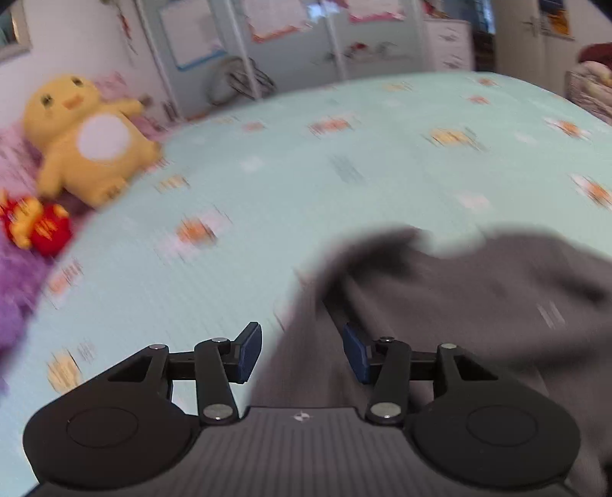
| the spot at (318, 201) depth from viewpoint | 18 in |
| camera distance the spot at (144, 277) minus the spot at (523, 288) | 8 in |
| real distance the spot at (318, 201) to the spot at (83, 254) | 23 in |
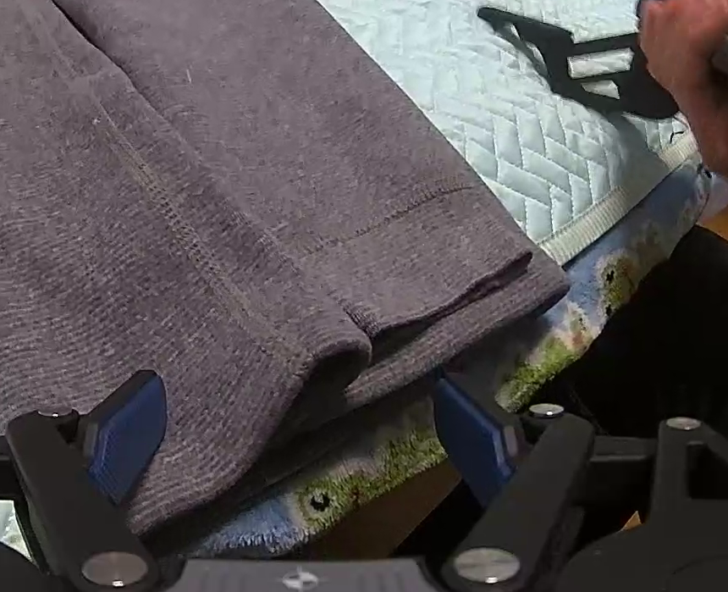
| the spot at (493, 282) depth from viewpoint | 8 in |
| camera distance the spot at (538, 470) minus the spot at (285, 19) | -6 in |
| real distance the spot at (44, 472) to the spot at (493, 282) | 6 in |
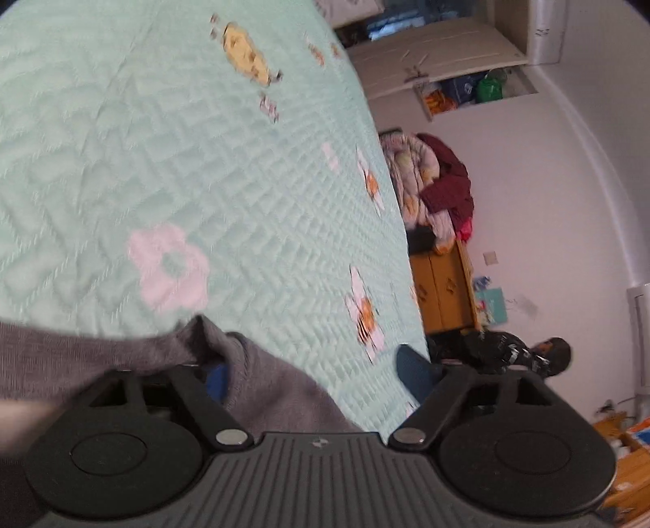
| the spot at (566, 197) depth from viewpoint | 62 in |
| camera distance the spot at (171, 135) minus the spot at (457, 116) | -73 in |
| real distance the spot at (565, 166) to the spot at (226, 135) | 97 in |
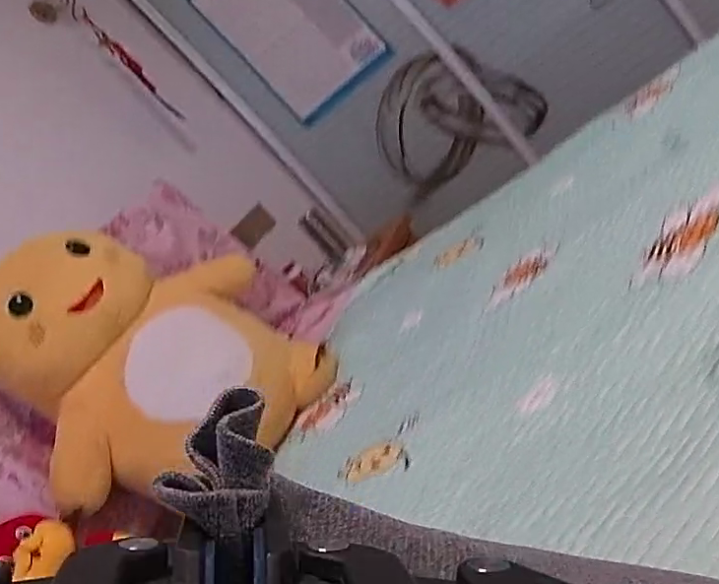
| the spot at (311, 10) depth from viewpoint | 90 in |
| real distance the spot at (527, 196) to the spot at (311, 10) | 50 in |
